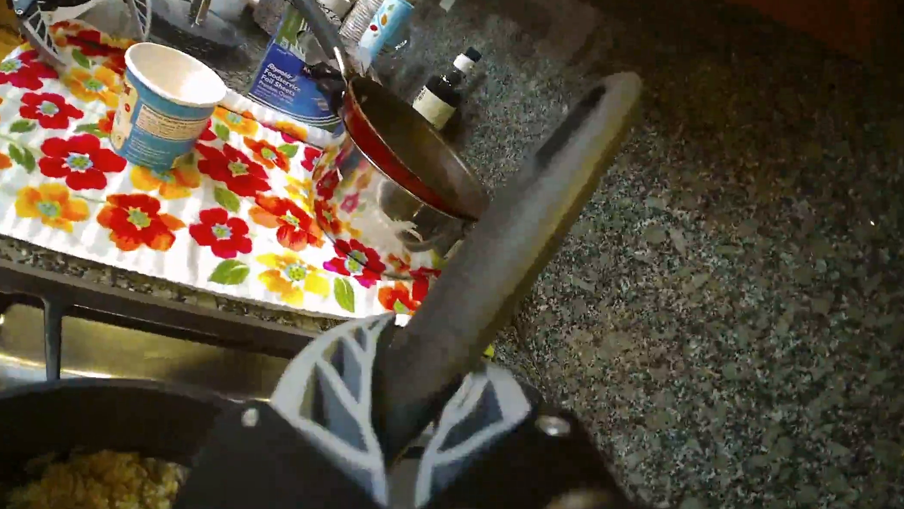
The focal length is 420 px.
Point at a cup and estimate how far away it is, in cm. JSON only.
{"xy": [178, 107], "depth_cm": 32.4}
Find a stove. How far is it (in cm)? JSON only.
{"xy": [55, 324], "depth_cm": 18.9}
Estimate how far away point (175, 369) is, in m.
0.236
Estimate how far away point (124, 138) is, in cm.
34.1
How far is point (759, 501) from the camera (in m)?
0.257
